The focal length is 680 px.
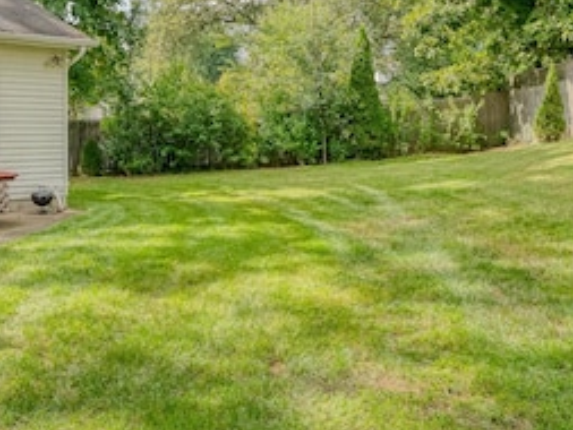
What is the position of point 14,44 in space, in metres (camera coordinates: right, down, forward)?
(-3.85, -2.42, 9.25)

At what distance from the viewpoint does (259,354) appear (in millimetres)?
3382

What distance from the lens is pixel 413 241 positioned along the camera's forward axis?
584 centimetres

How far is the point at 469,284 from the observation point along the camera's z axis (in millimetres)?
4469

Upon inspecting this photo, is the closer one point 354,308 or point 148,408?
point 148,408

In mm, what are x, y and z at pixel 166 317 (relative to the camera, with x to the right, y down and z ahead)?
(-679, 556, 3911)

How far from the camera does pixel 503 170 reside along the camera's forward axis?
421 inches

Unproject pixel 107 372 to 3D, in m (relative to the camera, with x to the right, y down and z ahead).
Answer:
(-0.81, 0.69, 3.18)

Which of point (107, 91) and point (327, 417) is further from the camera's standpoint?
point (107, 91)

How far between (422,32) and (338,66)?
9.65 feet

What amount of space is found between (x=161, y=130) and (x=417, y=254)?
1216 centimetres

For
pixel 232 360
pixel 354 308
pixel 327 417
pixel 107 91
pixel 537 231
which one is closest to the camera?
pixel 327 417

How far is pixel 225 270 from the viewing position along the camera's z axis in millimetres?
4976

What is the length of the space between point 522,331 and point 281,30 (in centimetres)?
1520

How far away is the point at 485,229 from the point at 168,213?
145 inches

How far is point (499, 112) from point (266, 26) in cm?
665

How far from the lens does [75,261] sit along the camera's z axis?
5.32 m

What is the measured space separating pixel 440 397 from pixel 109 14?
14048mm

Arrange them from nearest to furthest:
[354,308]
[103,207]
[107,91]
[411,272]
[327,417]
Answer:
[327,417] < [354,308] < [411,272] < [103,207] < [107,91]

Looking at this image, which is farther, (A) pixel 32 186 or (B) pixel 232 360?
(A) pixel 32 186

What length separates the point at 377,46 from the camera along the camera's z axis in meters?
23.8

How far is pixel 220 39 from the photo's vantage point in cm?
2422

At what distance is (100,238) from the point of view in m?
6.33
